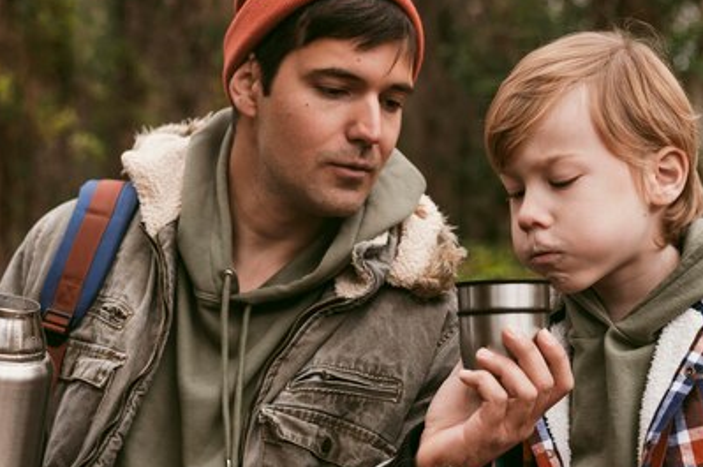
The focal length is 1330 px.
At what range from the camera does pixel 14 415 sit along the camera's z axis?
261 centimetres

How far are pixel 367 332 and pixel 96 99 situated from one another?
28.6 feet

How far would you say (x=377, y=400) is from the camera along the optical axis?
2908 mm

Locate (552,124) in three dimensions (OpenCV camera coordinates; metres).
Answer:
(0.36, -0.19, 2.38)

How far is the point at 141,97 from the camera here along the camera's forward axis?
11.5m

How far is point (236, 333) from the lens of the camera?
2.99m

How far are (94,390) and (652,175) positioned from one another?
1.31 meters

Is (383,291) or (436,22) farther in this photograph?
(436,22)

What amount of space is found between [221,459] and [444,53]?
8368 mm

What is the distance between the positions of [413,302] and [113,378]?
691 millimetres

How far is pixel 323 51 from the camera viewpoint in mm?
3034

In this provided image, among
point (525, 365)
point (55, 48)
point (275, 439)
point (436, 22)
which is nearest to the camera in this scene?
point (525, 365)

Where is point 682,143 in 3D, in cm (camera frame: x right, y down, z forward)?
(61, -17, 246)

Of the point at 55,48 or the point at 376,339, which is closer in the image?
the point at 376,339

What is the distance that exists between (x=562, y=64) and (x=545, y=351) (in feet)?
1.79

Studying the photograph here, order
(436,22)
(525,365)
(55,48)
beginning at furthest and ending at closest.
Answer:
(436,22), (55,48), (525,365)

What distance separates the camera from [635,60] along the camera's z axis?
98.6 inches

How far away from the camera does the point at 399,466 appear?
252 cm

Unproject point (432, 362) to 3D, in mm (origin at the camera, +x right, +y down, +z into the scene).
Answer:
(183, 291, 3001)

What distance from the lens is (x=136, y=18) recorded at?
1177 centimetres

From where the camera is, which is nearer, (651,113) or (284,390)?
(651,113)

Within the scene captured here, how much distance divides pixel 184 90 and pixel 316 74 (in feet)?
28.5

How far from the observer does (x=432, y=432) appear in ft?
8.15
